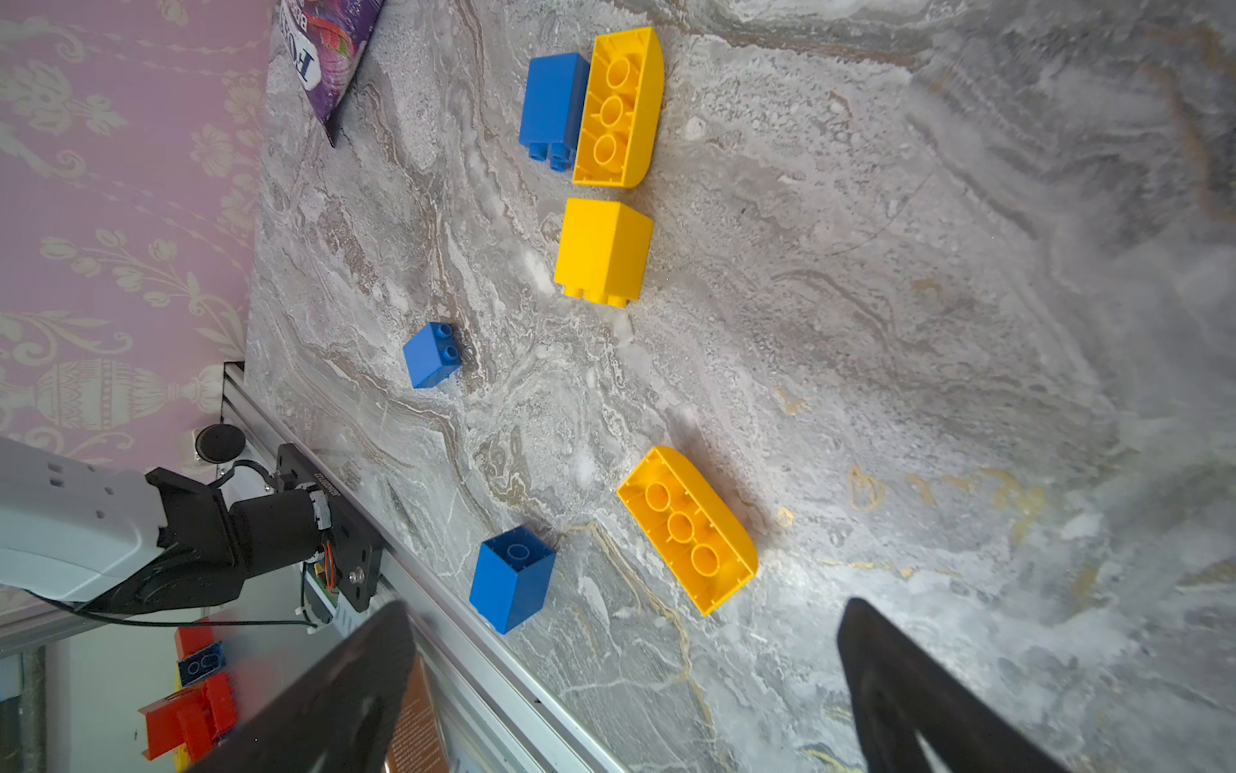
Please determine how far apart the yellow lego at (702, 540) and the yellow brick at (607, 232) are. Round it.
0.14 meters
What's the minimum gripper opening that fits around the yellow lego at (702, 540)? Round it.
0.04 meters
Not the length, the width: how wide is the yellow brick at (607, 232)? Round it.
0.04 meters
